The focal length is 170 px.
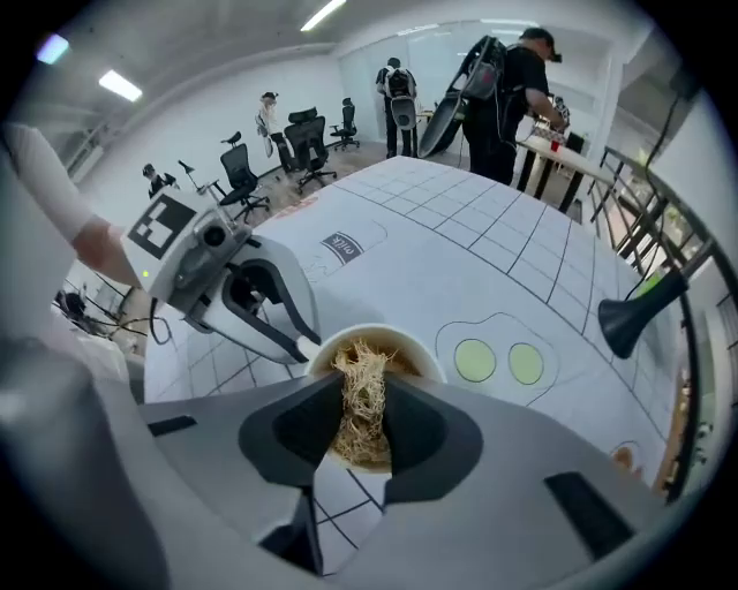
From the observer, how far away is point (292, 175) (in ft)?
10.800

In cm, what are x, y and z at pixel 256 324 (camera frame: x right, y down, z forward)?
(-8.3, 2.6, 11.9)

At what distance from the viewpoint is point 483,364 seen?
6.39 inches

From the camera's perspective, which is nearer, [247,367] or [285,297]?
[285,297]

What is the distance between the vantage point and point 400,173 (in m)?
0.454

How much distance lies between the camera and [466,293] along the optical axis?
0.703ft

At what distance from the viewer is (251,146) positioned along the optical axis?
3.206 m

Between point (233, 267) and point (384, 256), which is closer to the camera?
point (233, 267)

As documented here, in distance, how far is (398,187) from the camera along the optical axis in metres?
0.405

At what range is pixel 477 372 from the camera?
160mm

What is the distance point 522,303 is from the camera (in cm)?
18.7

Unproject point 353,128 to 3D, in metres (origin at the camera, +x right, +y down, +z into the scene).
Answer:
(-0.301, -3.961, 3.373)

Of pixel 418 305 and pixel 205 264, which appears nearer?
pixel 205 264

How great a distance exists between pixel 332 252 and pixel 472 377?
279 mm

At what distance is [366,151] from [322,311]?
4431 mm

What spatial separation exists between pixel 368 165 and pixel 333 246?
128.41 inches

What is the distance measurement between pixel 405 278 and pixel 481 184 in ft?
1.199

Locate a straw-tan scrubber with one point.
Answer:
(362,387)
